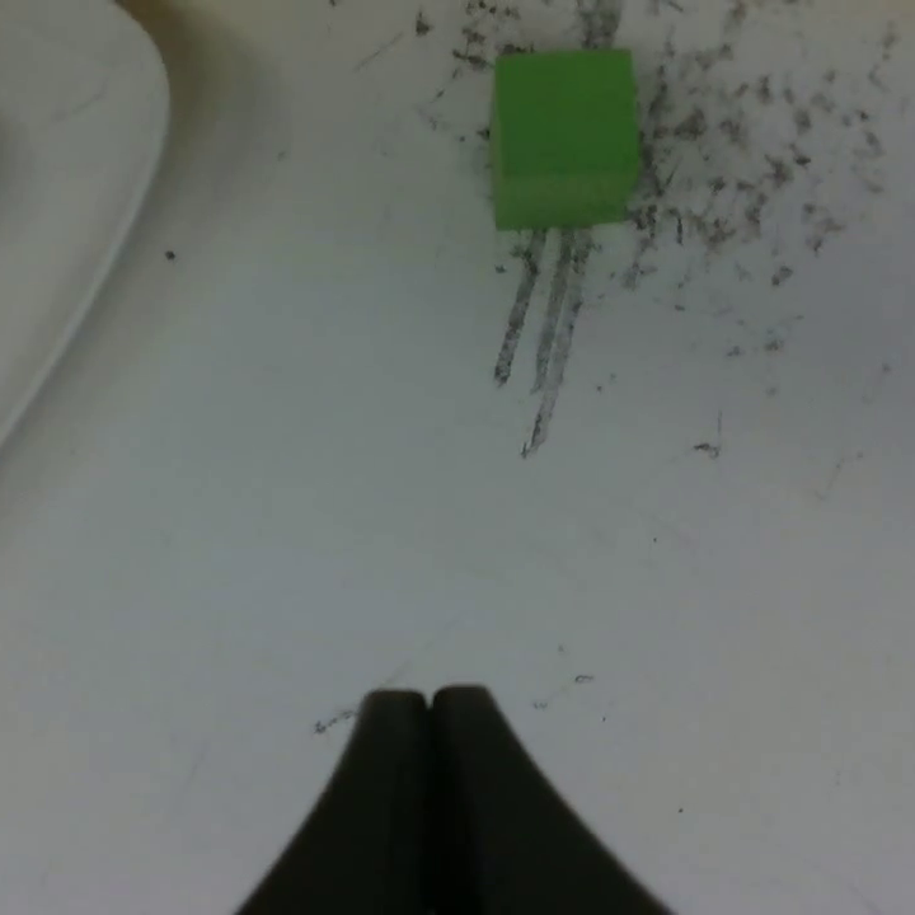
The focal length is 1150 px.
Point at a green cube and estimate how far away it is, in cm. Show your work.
Position in the image: (564, 148)
Edge pixels: (562, 52), (568, 226)
Apparent span = sqrt((568 - 562)^2 + (226 - 52)^2) = 174 px
Actual span ≈ 4.6 cm
Depth = focal length * actual span / apparent span = 1150 * 4.6 / 174 = 30.4 cm
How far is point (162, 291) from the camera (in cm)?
33.9
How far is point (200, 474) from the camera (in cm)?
32.7
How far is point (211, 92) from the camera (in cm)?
35.1
